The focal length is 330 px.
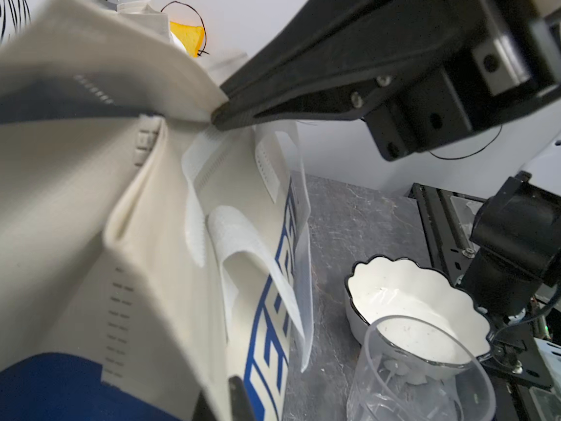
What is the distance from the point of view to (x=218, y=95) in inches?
4.56

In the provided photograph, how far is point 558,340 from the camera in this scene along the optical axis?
0.448 m

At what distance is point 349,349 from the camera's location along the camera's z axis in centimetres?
36.9

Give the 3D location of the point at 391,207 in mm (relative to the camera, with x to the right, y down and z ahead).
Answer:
(192, -5, 639)

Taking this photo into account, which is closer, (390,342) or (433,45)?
(433,45)

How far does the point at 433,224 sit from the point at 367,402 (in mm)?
405

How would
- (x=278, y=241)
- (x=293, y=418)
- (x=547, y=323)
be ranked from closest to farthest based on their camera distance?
(x=278, y=241), (x=293, y=418), (x=547, y=323)

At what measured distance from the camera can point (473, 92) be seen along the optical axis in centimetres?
13.5

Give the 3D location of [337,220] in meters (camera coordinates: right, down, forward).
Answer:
(0.088, 0.016, 0.571)

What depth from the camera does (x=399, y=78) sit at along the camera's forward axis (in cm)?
13.1

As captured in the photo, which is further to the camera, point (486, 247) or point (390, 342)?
point (486, 247)

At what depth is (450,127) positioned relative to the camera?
146mm

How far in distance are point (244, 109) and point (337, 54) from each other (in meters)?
0.036

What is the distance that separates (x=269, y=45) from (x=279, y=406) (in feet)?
0.402

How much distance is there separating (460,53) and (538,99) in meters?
0.028

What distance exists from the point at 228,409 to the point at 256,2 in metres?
0.692

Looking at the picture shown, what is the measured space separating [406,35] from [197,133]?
0.074 meters

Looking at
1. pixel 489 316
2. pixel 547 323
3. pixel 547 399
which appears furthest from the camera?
pixel 547 323

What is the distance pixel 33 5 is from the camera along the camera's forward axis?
1.755ft

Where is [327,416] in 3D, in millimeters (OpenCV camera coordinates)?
(38, 171, 305)

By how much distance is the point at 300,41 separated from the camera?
4.49 inches

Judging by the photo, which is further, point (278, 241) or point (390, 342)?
point (390, 342)

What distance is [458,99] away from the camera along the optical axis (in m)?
0.139
